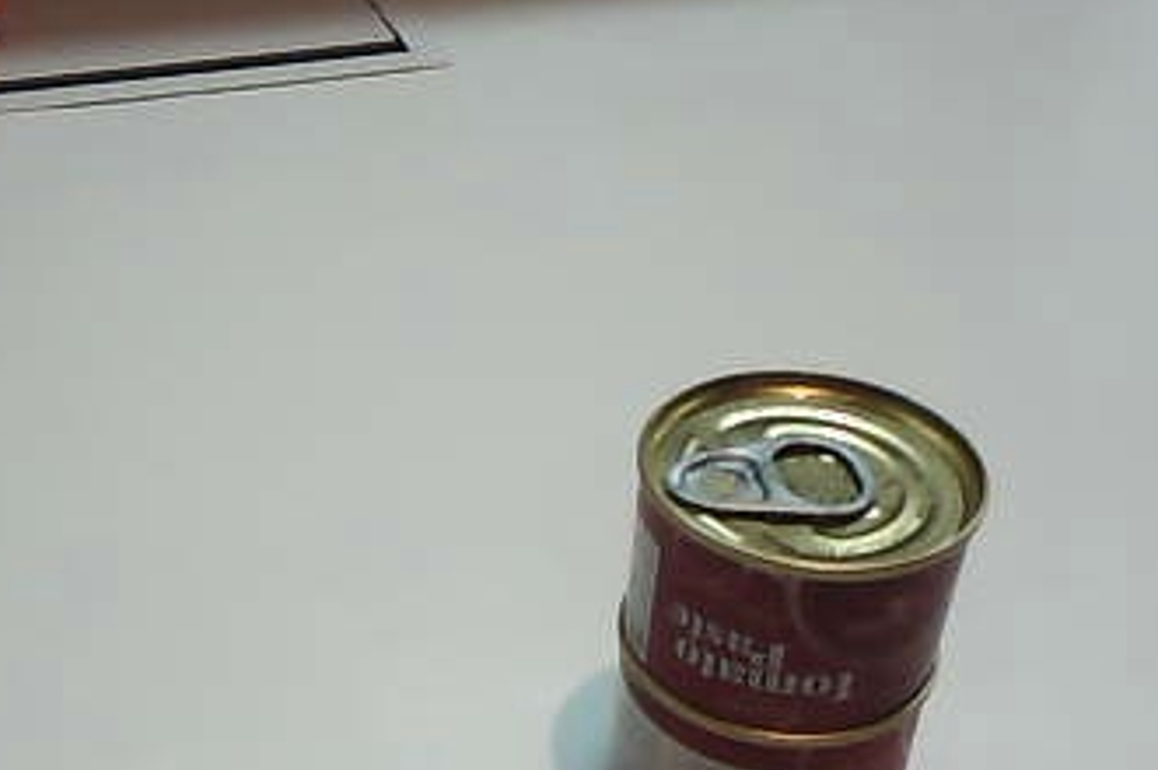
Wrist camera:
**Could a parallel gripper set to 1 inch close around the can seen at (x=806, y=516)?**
no

